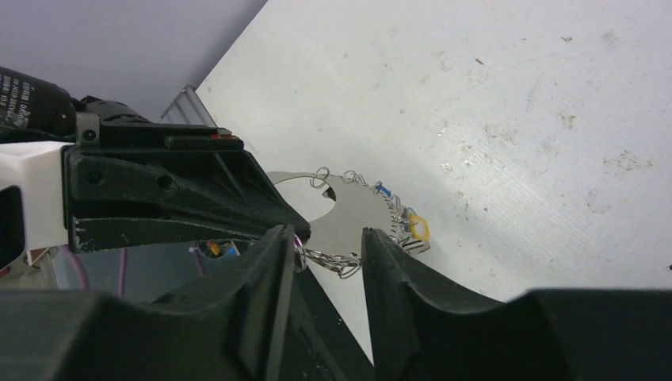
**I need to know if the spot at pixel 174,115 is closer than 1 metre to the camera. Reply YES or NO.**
YES

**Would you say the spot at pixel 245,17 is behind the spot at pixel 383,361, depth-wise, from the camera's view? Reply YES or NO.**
YES

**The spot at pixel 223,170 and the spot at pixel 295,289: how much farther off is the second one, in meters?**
Roughly 0.27 metres

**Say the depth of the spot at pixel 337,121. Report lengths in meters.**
Roughly 0.51 metres

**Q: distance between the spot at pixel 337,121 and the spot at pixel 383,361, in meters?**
Roughly 0.44 metres

